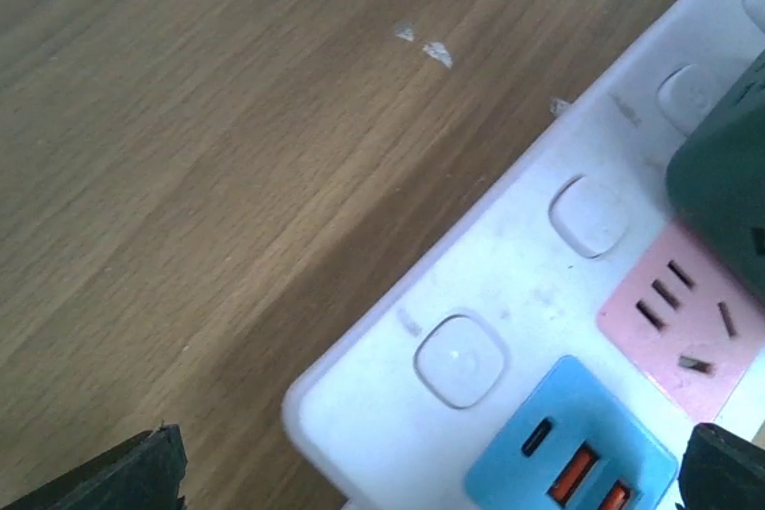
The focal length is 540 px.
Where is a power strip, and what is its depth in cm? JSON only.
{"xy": [398, 413], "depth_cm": 9.6}
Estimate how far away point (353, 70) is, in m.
0.141
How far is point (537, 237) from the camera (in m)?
0.109
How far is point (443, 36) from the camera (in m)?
0.149
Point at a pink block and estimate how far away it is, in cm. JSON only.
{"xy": [681, 315], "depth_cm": 11.4}
